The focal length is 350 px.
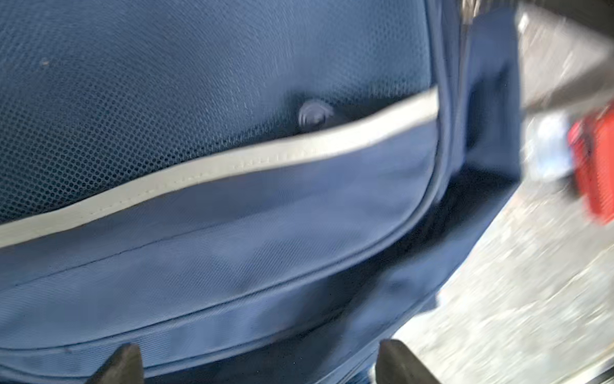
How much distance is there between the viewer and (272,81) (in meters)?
0.130

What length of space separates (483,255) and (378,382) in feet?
0.654

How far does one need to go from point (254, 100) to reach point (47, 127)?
0.077 metres

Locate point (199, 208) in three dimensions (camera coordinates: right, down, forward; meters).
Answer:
(-0.044, 0.006, 0.136)

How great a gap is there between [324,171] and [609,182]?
225mm

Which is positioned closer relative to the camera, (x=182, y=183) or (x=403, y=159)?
(x=182, y=183)

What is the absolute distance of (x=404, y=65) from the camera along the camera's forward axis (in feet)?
0.468

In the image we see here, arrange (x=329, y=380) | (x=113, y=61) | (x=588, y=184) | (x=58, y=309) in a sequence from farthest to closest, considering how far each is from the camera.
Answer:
(x=588, y=184)
(x=329, y=380)
(x=58, y=309)
(x=113, y=61)

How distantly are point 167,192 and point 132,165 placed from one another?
0.017 m

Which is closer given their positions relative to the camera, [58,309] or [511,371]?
[58,309]

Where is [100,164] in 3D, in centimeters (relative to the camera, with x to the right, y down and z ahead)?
(-8.0, -1.0, 12.4)

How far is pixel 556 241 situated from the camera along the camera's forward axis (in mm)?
288

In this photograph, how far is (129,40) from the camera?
114 millimetres

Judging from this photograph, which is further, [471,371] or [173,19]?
[471,371]

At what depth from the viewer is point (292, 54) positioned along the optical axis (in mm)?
129

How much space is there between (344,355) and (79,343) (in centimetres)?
11.9

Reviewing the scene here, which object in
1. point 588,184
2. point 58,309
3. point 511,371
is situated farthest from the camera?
point 511,371

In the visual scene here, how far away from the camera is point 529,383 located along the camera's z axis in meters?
0.299

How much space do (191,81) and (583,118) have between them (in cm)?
25.5

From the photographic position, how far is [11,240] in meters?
0.121

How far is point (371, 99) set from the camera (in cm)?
14.2

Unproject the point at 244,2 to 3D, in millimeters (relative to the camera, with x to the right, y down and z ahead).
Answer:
(-23, -64, 120)

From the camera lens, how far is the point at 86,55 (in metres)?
0.111
